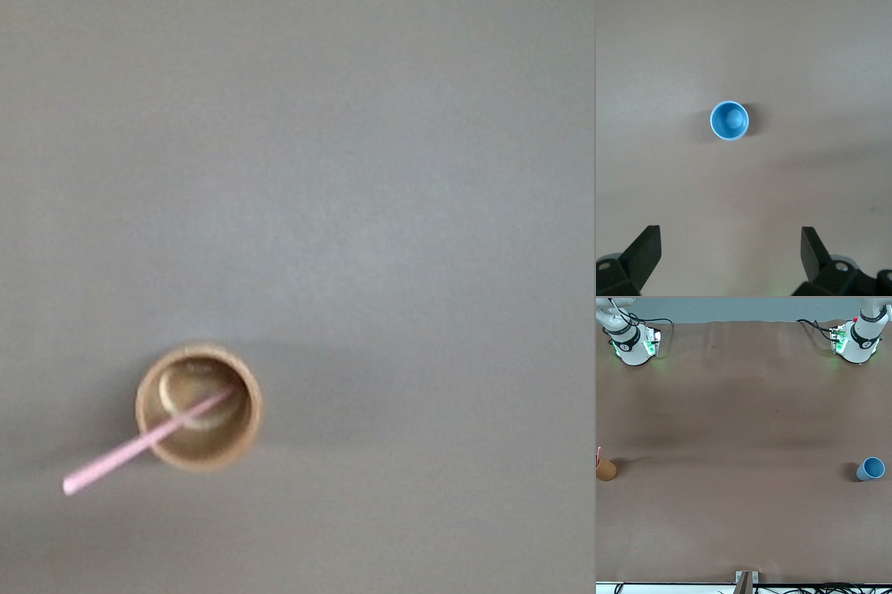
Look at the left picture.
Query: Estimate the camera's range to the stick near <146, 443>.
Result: Roughly 485 mm from the viewpoint.
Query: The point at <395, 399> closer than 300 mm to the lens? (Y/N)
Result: N
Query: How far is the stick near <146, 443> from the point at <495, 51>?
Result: My estimate is 408 mm.
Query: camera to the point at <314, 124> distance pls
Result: 626 mm or so.
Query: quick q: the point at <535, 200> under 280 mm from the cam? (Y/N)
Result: N
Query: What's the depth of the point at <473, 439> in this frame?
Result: Close to 634 mm.
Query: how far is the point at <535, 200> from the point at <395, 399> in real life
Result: Roughly 191 mm in a straight line.
